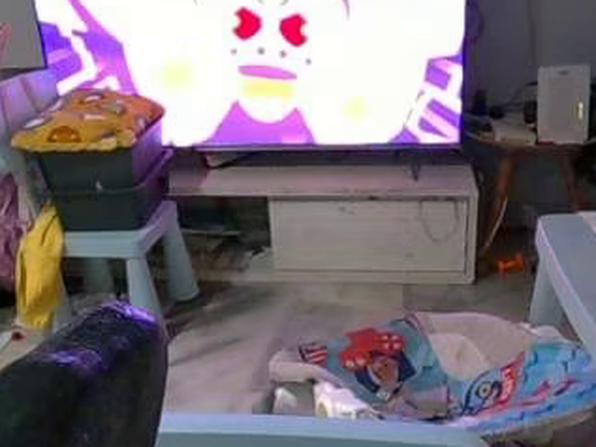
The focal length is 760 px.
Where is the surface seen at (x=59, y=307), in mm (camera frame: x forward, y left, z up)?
(1870, 571, -202)

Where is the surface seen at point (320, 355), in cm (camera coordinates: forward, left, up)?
(142.7, -4.5, -24.8)

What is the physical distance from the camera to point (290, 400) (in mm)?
1366

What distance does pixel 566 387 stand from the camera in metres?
1.02

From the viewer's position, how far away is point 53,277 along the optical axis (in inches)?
71.46

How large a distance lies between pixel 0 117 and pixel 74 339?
1.82m

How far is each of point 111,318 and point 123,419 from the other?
15 mm

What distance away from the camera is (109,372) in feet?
0.27

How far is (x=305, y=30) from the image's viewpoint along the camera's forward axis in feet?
6.79

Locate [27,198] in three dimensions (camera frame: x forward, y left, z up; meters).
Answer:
(1.837, 0.627, 0.057)

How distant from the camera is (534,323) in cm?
132.9

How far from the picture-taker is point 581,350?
1127 mm

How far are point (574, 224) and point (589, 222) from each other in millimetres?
25

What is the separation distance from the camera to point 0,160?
1763 mm

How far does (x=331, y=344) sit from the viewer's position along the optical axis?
4.786 ft
